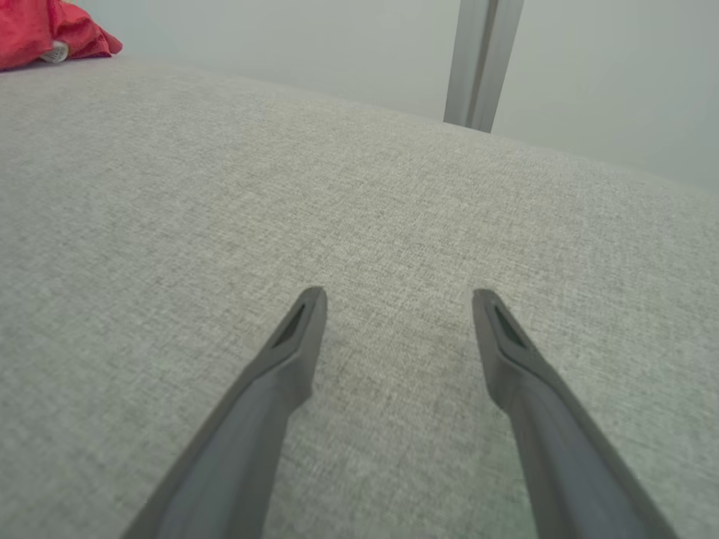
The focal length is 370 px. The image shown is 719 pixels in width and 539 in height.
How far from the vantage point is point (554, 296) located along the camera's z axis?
0.408 ft

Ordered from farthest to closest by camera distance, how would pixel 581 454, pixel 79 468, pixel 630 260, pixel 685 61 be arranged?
pixel 685 61, pixel 630 260, pixel 79 468, pixel 581 454

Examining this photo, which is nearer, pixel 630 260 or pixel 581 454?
pixel 581 454

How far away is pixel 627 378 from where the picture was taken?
10.1cm

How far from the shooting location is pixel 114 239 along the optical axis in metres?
0.144

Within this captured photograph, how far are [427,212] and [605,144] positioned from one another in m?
0.464

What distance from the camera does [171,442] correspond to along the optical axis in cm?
9.0

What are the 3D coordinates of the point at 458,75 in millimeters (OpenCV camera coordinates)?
(143, -279, 518)

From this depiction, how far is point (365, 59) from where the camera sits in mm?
564

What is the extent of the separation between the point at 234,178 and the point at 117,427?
0.118m

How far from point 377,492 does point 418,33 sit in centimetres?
57.8

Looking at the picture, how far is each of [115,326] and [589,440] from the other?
0.410ft

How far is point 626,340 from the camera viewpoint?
0.111 meters

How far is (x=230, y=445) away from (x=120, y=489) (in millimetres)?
40

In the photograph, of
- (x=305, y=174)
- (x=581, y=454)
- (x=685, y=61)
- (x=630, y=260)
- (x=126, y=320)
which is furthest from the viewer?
(x=685, y=61)

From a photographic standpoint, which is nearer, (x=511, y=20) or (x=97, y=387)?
(x=97, y=387)

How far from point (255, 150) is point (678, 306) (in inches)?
8.00

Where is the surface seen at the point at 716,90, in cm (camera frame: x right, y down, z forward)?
(41.9, -21.1, 38.7)

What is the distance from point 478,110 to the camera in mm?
535

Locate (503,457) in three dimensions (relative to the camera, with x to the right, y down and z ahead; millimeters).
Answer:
(35, 45, 86)

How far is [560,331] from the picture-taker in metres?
0.113

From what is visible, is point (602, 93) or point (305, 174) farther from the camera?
point (602, 93)

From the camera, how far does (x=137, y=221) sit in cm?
15.2
